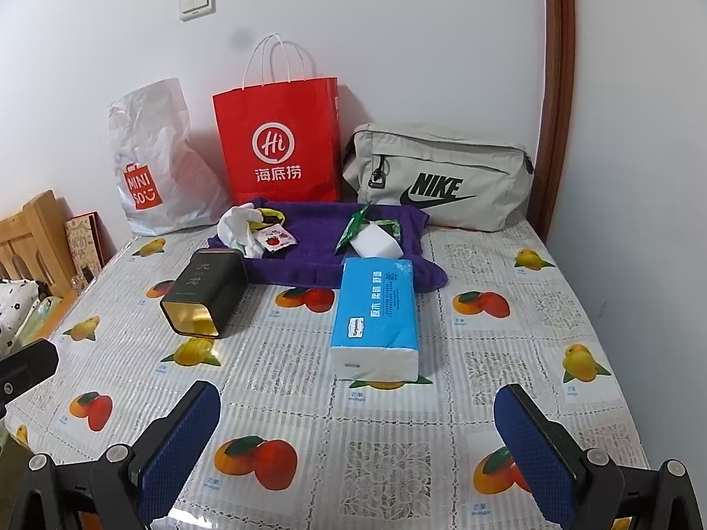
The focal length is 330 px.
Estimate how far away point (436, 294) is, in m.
0.454
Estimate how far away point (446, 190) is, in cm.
56.7
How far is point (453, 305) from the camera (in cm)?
43.5
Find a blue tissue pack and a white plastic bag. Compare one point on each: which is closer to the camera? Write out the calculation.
Blue tissue pack: pixel (372, 341), depth ~ 31.8 cm
White plastic bag: pixel (169, 189), depth ~ 54.6 cm
Comparison: 31.8 < 54.6
Closer: blue tissue pack
